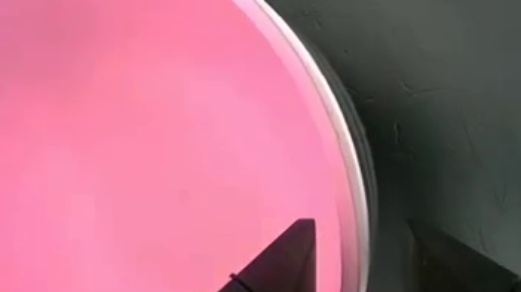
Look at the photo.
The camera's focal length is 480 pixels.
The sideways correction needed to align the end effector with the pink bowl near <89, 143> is 9 centimeters left.
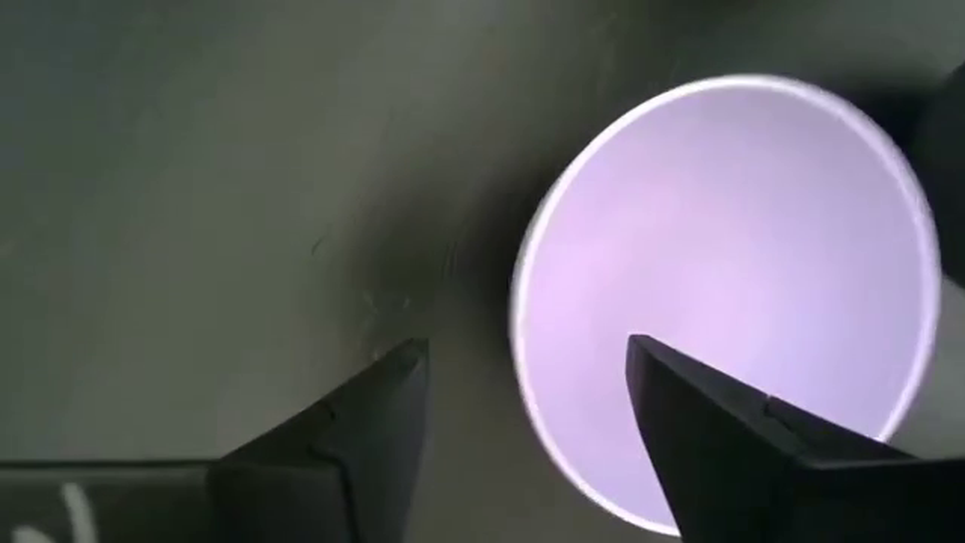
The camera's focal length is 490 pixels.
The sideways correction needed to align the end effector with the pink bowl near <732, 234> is 10 centimeters right.
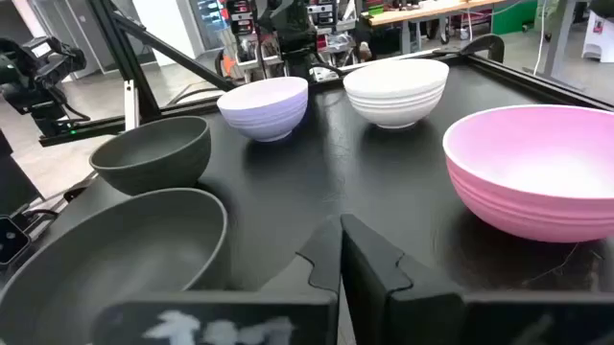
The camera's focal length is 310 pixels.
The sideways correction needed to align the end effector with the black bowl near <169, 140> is 22 centimeters left.
